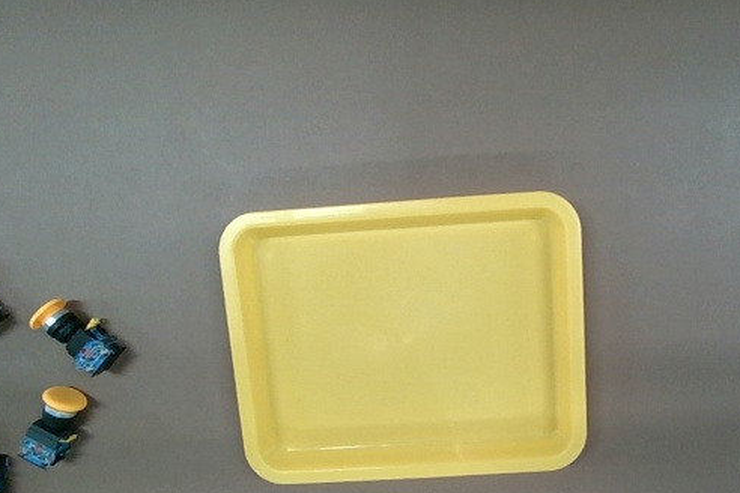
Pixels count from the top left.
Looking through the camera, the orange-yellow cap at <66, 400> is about 22.6in away.
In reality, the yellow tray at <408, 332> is 13.1in wide.
